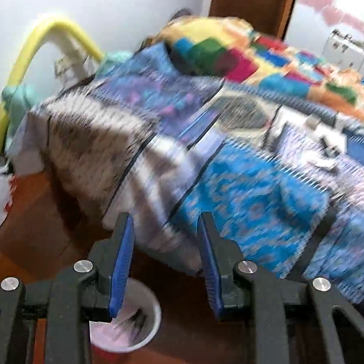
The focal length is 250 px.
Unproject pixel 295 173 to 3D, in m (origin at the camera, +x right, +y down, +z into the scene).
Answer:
(0.227, -0.013, 0.457)

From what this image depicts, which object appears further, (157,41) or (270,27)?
(270,27)

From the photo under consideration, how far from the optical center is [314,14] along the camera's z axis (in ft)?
5.192

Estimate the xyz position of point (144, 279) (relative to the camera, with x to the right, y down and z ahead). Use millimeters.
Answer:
(-110, 302, 716)

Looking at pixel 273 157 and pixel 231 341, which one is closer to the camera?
pixel 273 157

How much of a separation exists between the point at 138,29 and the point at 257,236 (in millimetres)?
1699

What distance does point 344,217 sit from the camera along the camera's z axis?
0.401m

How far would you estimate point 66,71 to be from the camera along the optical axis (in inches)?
43.99

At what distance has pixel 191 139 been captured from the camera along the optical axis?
472mm

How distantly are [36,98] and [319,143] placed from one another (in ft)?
3.030

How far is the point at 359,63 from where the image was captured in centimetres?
141.3

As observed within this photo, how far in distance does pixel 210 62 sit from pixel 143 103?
1.422 feet

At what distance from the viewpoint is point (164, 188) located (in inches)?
16.50

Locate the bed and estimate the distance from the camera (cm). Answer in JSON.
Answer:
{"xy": [324, 139], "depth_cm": 55.8}

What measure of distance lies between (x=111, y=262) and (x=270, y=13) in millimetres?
3002

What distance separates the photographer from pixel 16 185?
82.9 centimetres

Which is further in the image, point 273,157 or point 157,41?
point 157,41

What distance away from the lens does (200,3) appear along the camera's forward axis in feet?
7.612

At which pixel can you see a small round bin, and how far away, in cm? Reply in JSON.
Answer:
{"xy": [125, 328], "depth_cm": 58.2}
